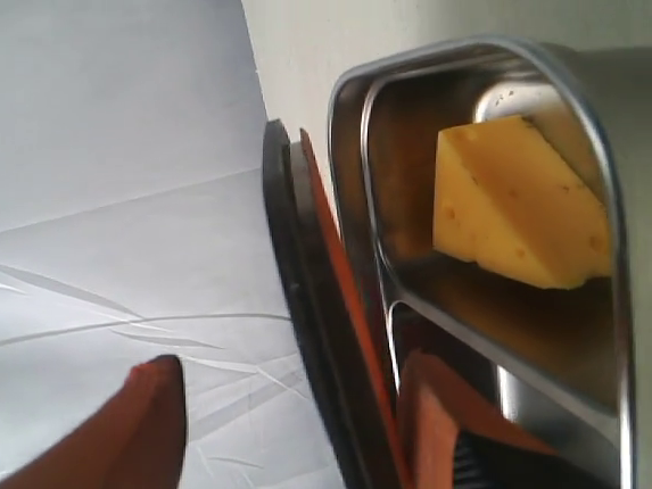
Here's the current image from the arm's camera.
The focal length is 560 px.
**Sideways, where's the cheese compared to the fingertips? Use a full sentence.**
The off-center distance of the cheese from the gripper centerline is 7.0 cm right.

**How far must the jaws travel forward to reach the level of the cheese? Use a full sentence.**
Projected onto the approach axis, the distance from the fingertips to the cheese comes to 6.6 cm.

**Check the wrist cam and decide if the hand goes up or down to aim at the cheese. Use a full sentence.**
From the wrist cam's viewpoint, getting the tool on the cheese means going up.

